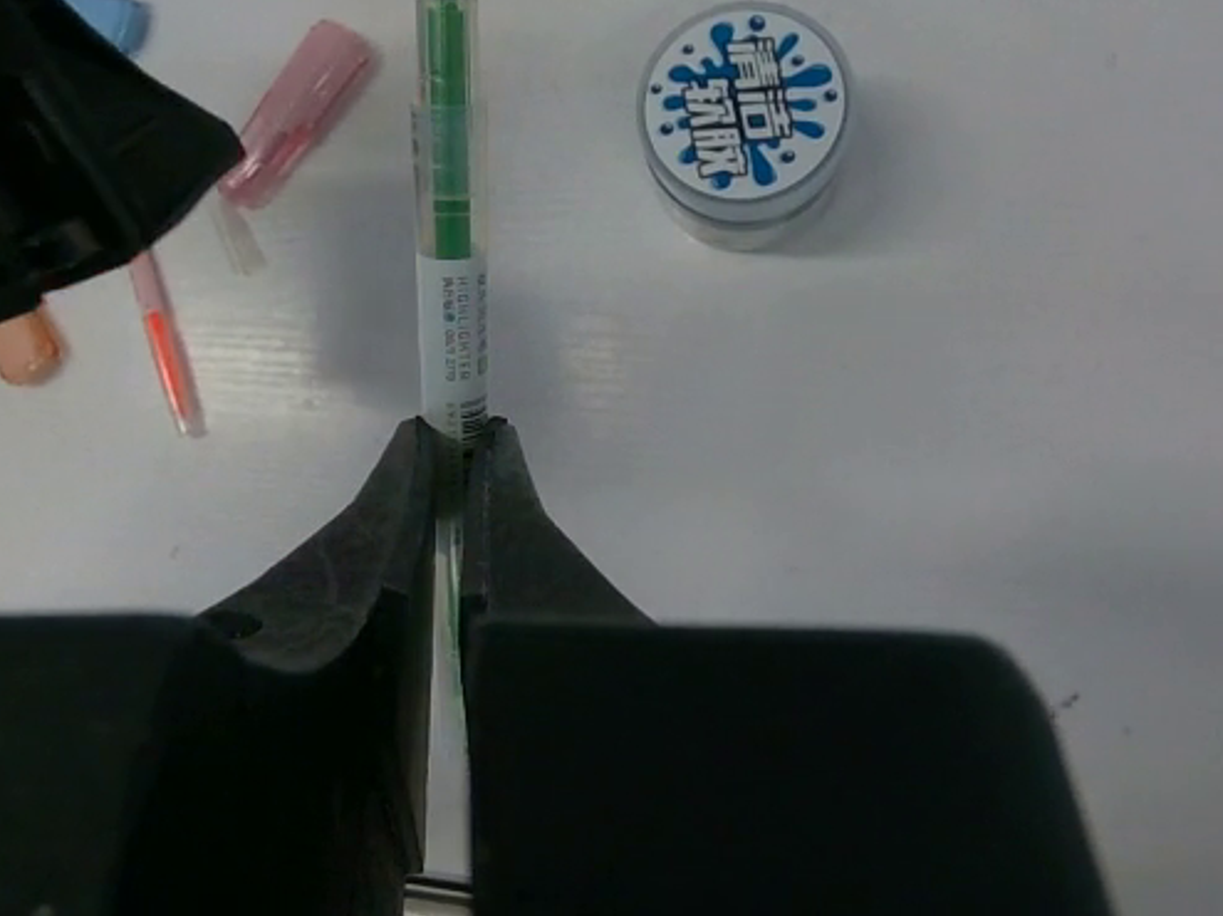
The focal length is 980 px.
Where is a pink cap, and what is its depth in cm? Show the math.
Location: (308, 100)
Edge pixels: (235, 201), (352, 33)
Apparent size = √((352 − 235)² + (201 − 33)²) = 205 px
True size ≈ 8.4 cm
Distance = focal length × true size / apparent size = 980 × 8.4 / 205 = 40.2 cm
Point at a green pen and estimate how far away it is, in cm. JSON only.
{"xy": [451, 120], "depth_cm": 12.6}
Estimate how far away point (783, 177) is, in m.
0.28
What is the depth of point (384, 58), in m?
0.40
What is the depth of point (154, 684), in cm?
3.4
